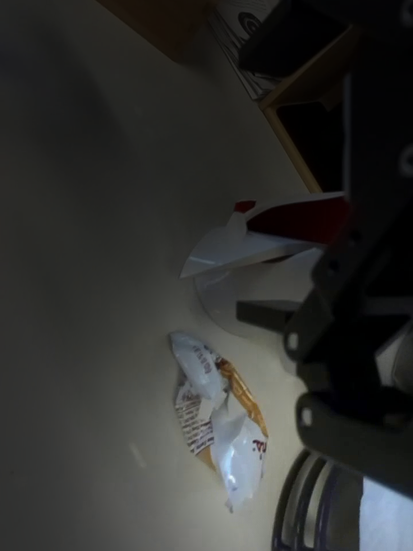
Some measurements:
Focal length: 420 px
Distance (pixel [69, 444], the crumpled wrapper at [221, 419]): 0.078 m
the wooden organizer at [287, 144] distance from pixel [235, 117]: 0.064 m
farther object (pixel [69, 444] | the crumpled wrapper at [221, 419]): The crumpled wrapper at [221, 419]
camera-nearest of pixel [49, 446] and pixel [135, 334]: Pixel [49, 446]
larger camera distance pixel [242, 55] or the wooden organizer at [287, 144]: The wooden organizer at [287, 144]
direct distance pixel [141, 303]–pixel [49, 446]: 0.090 m
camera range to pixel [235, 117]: 0.387 m
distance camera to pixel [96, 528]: 0.191 m
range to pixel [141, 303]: 0.250 m
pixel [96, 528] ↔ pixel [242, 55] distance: 0.205 m
